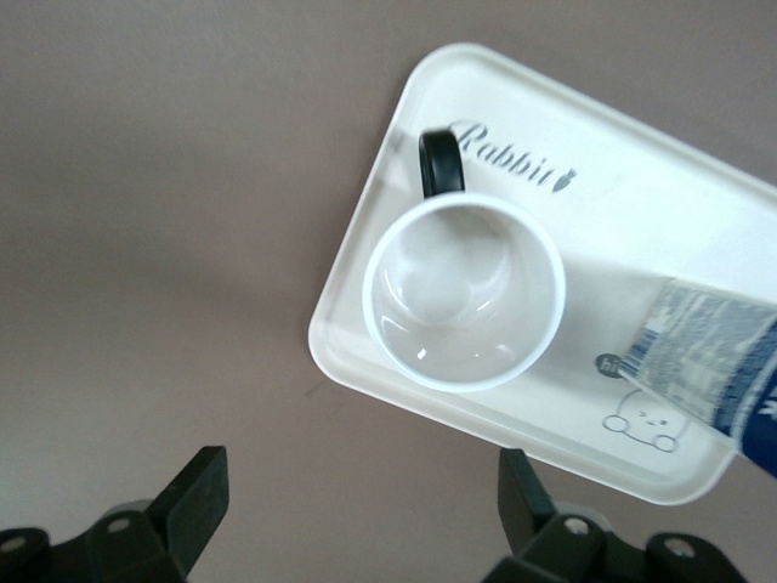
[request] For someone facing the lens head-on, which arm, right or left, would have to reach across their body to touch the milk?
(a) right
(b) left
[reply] (a)
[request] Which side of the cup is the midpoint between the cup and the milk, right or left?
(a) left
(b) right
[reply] (b)
